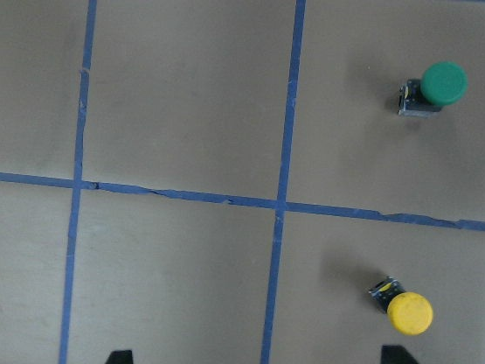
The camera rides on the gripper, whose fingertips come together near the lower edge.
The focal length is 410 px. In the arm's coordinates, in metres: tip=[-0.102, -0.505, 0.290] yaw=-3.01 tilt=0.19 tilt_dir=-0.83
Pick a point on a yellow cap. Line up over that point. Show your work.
Yellow cap: at (410, 311)
Going straight down, the gripper lands at: (265, 271)
Offset right in the picture: about 0.129 m
Offset up in the picture: about -0.027 m
Picture right, in the arm's axes = (cos(yaw), sin(yaw)) = (cos(-3.01), sin(-3.01)) = (-0.991, -0.131)
Picture up, in the arm's axes = (-sin(yaw), cos(yaw)) = (0.131, -0.991)
Move = offset right * picture right + offset up * picture up = 0.129 * (-0.991, -0.131) + (-0.027) * (0.131, -0.991) = (-0.131, 0.010) m
Target = tip + move = (-0.102, -0.505) + (-0.131, 0.010) = (-0.233, -0.495) m
Distance to move = sqrt((-0.131)^2 + 0.010^2) = 0.131 m
Lined up before moving (within 0.02 m)? 0.131 >= 0.02, so no
